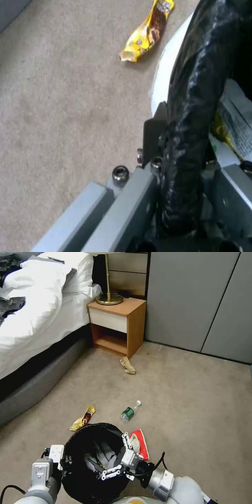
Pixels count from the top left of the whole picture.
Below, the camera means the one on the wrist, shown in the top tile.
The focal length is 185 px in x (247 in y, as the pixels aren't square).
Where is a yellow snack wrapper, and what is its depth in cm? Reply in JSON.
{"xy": [150, 27], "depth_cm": 45.6}
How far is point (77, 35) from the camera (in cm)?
50.0
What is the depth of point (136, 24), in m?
0.488
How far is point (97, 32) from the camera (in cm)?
49.5
